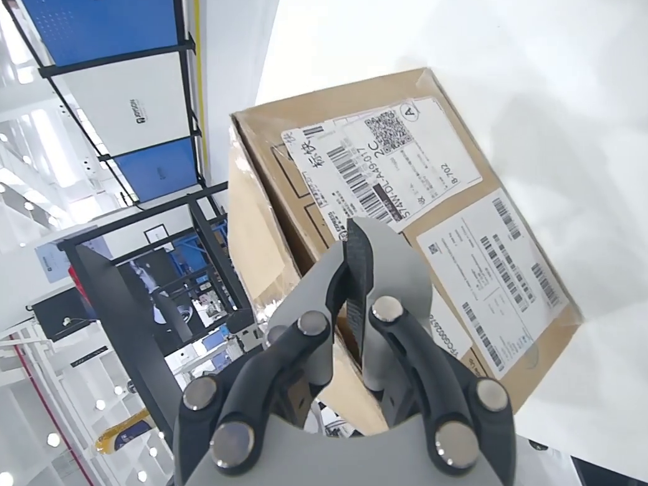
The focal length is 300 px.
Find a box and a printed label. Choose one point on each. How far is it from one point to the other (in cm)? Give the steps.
Box: pixel (385, 149), depth ≈ 20.7 cm
Printed label: pixel (482, 253), depth ≈ 21.9 cm
Offset in the image plane ≈ 10.2 cm
Depth offset = 21.9 - 20.7 = 1.2 cm
Total distance = √(offset in the image plane² + depth offset²) = √(10.2² + 1.2²) = 10.3 cm
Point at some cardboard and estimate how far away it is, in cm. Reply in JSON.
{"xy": [260, 126], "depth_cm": 17.5}
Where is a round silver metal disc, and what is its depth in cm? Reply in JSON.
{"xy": [455, 438], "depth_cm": 6.1}
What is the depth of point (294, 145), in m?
0.181
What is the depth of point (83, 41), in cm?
202.4
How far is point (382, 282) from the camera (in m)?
0.089
